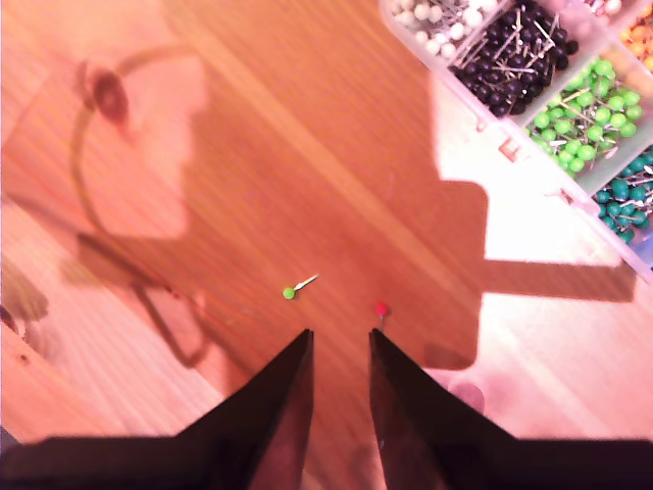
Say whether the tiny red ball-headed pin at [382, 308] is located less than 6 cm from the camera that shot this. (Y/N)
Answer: N
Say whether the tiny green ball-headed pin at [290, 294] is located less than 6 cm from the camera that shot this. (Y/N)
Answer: N
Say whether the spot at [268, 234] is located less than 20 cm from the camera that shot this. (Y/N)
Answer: Y
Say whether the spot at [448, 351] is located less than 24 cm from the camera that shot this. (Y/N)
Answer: Y
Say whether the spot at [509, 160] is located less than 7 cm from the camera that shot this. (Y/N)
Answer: N
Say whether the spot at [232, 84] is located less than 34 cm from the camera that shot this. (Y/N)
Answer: Y
